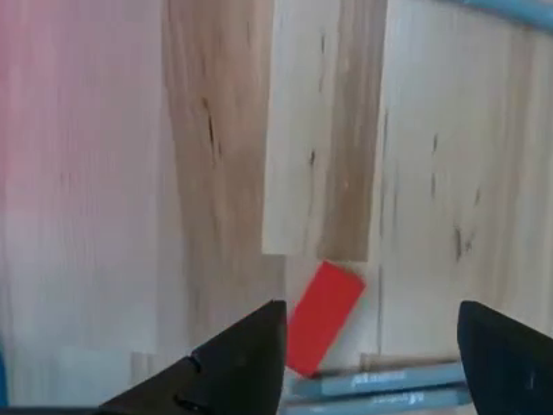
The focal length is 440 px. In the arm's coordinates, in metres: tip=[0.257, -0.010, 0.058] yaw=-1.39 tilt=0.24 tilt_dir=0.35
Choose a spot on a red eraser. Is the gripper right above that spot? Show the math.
Red eraser: pixel (335, 285)
Where the gripper would land: (373, 274)
Gap right in the picture ≈ -0.016 m
Gap up in the picture ≈ -0.004 m
Picture right, in the arm's axes = (cos(yaw), sin(yaw)) = (cos(-1.39), sin(-1.39)) = (0.180, -0.984)
Picture up, in the arm's axes = (-sin(yaw), cos(yaw)) = (0.984, 0.180)
Move = gap right × picture right + gap up × picture up = -0.016 × (0.180, -0.984) + (-0.004) × (0.984, 0.180) = (-0.007, 0.015) m
Target = tip + move = (0.257, -0.010) + (-0.007, 0.015) = (0.250, 0.005) m
Length of the move = √((-0.007)² + 0.015²) = 0.017 m
Lined up (within 0.02 m)? 0.017 < 0.02, so yes
